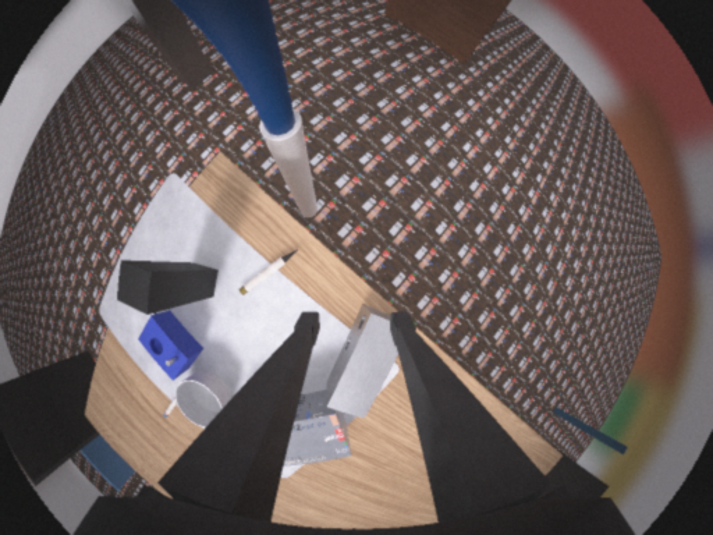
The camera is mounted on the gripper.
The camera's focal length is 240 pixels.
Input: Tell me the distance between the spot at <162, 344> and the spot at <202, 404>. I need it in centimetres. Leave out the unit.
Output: 18
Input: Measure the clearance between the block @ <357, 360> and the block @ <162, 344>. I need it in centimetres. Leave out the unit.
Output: 27
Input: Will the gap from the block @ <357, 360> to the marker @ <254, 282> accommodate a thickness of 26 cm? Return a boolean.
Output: False
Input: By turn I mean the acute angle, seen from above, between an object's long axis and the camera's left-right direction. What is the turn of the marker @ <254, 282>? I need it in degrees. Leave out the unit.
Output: 35
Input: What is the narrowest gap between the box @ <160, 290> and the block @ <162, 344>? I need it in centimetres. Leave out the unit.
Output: 7
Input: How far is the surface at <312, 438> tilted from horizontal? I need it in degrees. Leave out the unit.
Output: 0
